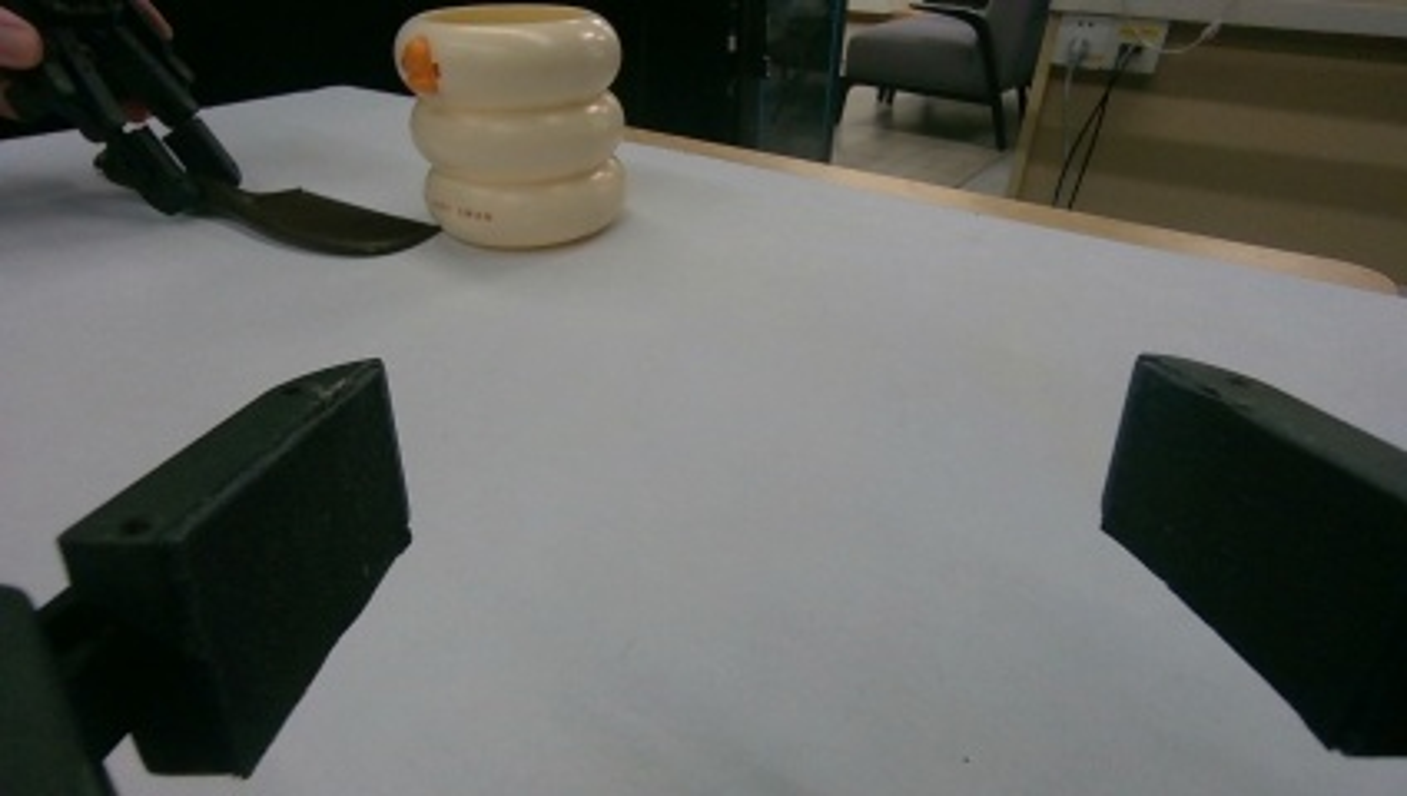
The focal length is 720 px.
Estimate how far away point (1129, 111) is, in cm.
128.5
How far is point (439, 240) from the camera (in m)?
0.369
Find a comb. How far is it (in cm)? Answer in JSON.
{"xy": [323, 220], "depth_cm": 37.9}
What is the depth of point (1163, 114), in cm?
125.5
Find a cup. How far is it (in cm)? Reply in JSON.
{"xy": [516, 124], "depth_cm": 31.9}
